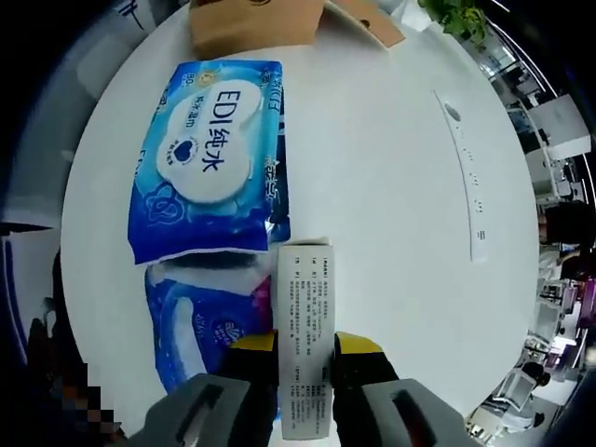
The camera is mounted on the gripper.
Operator: Of pixel (435, 161) and pixel (188, 240), which lies nearer to the camera?
Robot: pixel (188, 240)
Operator: Tell which is farther away: the slim white printed carton at (305, 326) or pixel (361, 182).
Robot: pixel (361, 182)
Operator: In this picture, how far from the camera is the blue wipes pack at (212, 158), in centimeters? Leave out the unit.
Robot: 10.9
